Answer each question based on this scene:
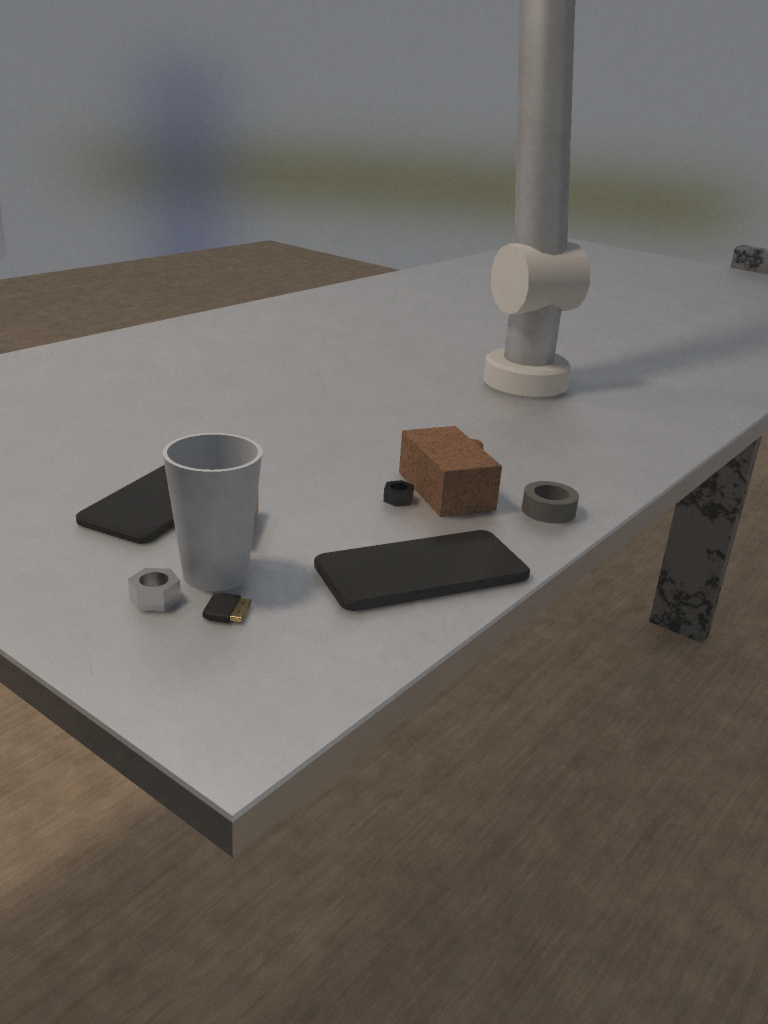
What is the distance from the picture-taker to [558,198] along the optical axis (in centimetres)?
104.9

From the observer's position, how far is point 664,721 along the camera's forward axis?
2.05 meters

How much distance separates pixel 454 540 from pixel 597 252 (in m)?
1.47

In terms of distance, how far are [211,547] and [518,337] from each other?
58.6 cm

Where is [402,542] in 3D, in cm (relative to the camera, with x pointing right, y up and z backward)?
(1.5, -2.5, -75.0)

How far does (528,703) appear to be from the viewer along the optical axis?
207.5cm

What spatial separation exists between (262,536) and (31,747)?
4.359 feet

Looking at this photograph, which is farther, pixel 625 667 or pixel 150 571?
pixel 625 667

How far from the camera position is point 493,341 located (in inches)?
52.51

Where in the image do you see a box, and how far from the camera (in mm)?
[450,470], 795 mm

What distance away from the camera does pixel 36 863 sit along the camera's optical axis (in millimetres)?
1592

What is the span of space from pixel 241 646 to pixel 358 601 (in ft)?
0.31

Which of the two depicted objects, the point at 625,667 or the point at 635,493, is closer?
the point at 635,493

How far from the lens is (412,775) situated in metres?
1.84

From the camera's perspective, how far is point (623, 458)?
3.160 feet

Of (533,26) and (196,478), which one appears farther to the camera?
(533,26)

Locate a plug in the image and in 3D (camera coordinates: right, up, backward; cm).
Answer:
[226, 608], at (-11.2, -6.9, -64.8)

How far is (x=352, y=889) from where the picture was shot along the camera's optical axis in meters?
1.58

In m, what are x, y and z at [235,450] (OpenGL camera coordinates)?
(-0.112, 0.046, -0.687)
